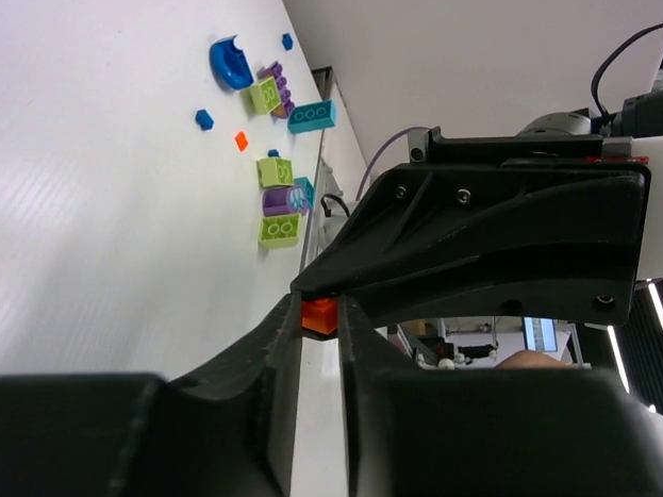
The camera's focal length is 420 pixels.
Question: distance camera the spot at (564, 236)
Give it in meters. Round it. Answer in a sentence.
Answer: In camera coordinates, the spot at (564, 236) has a depth of 0.15 m.

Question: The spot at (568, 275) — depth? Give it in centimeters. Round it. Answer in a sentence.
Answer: From where the picture was taken, the spot at (568, 275) is about 15 cm away.

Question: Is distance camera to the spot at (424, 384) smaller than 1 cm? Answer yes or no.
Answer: No.

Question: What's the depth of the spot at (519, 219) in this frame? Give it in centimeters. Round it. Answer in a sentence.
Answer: The depth of the spot at (519, 219) is 15 cm.

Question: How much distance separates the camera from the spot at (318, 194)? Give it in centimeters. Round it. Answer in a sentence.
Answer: Seen from the camera, the spot at (318, 194) lies at a depth of 65 cm.

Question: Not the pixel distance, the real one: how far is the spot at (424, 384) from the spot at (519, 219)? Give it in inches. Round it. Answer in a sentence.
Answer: distance from the spot at (424, 384) to the spot at (519, 219) is roughly 5 in

